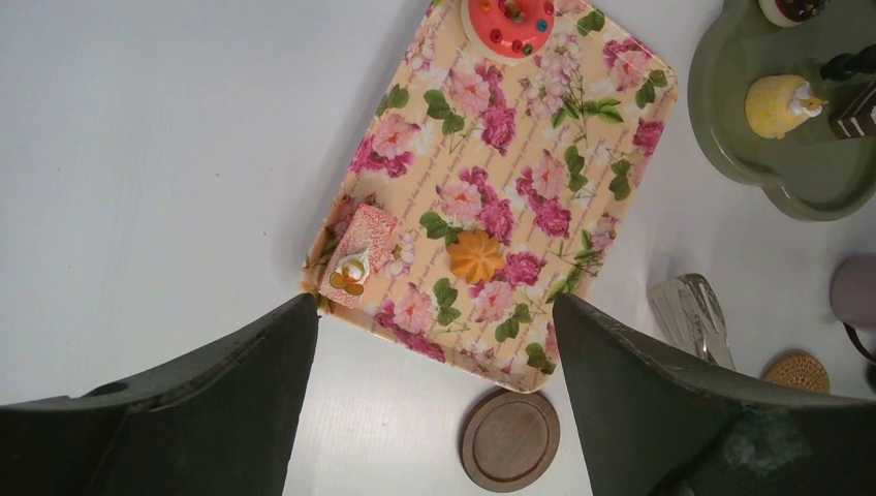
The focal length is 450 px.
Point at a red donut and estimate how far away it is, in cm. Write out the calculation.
Position in the image: (506, 25)
Opposite edges: (465, 32), (551, 32)
Apparent size = 551 - 465 = 86 px
Real size ~ 6.0 cm
Depth = focal length * real size / apparent size = 450 * 6.0 / 86 = 31.4 cm
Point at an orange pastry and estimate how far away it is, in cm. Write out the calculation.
Position in the image: (475, 260)
Opposite edges: (470, 233), (481, 280)
Apparent size = sqrt((481 - 470)**2 + (280 - 233)**2) = 48 px
Real size ~ 3.7 cm
Depth = focal length * real size / apparent size = 450 * 3.7 / 48 = 34.7 cm
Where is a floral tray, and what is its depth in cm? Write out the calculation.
Position in the image: (506, 149)
Opposite edges: (373, 119), (616, 231)
Apparent size = sqrt((616 - 373)**2 + (231 - 119)**2) = 268 px
Real size ~ 21.3 cm
Depth = focal length * real size / apparent size = 450 * 21.3 / 268 = 35.8 cm
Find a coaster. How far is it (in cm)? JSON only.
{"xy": [512, 424], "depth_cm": 36.3}
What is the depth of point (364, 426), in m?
0.334
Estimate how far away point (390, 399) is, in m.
0.338
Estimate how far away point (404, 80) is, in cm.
31.4
